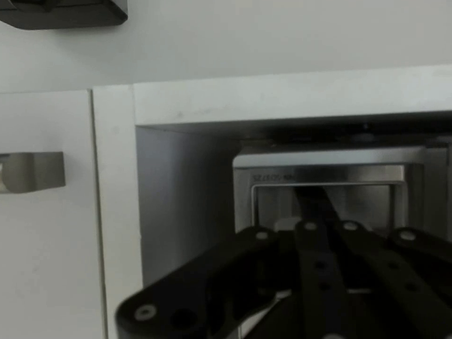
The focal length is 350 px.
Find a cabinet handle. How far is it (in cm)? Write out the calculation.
Pixel: (3, 173)
Endpoints: (2, 154), (3, 193)
Size in the image = sqrt((3 - 2)^2 + (193 - 154)^2) = 39 px
Real size ≈ 1.5 cm
Depth = focal length * real size / size in the image = 350 * 1.5 / 39 = 13.5 cm
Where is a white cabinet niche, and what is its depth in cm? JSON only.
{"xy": [163, 197], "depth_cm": 19.0}
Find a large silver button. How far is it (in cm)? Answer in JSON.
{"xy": [367, 204], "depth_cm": 15.6}
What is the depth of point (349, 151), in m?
0.152
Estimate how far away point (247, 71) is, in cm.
51.3
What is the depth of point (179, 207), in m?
0.216
